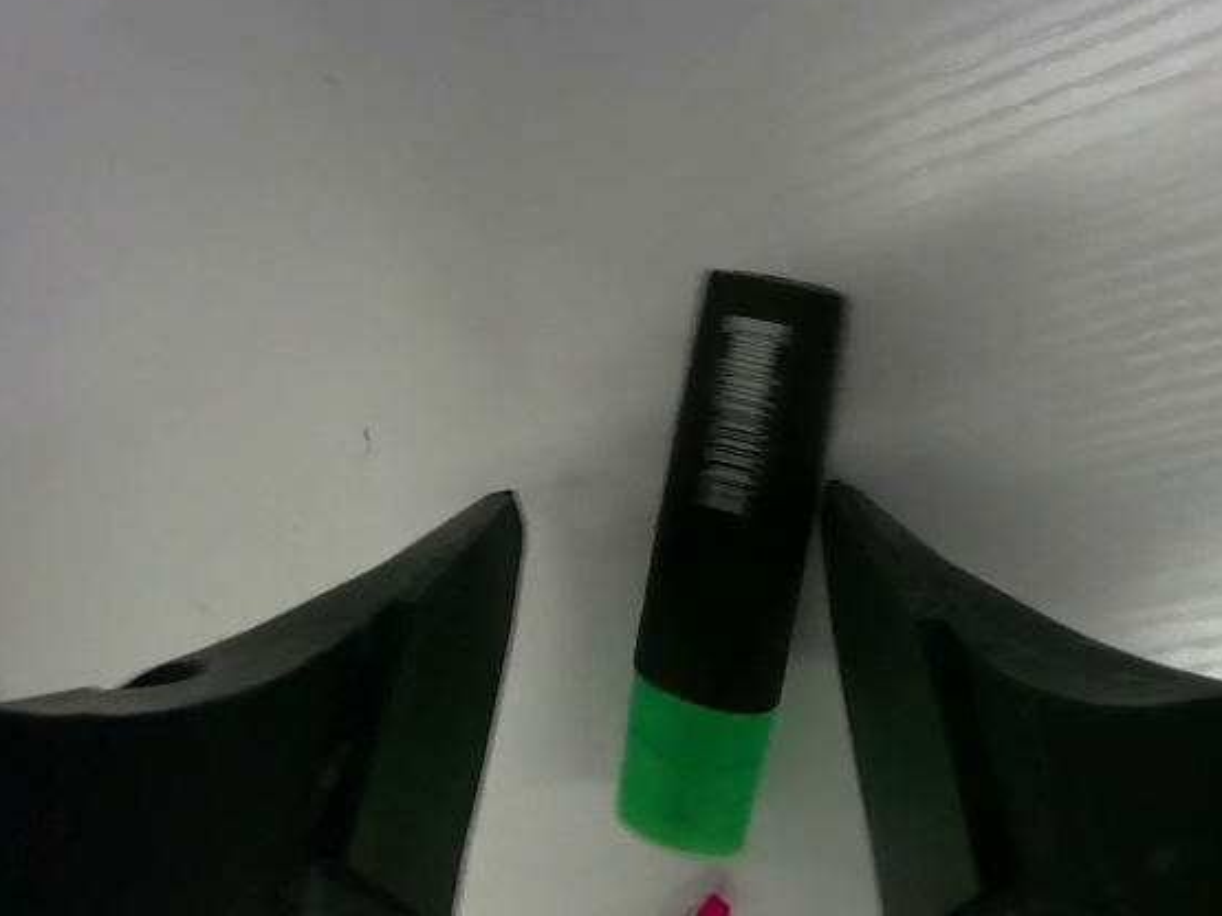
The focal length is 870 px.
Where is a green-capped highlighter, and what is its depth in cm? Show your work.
Pixel: (754, 410)
Opposite edges: (673, 847), (781, 280)
Size in pixels = sqrt((781 - 673)^2 + (847 - 280)^2) = 577 px
Physical size: about 10.0 cm
Depth = focal length * physical size / size in pixels = 870 * 10.0 / 577 = 15.1 cm
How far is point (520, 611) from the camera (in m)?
0.18
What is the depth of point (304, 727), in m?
0.07
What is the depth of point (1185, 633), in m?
0.14
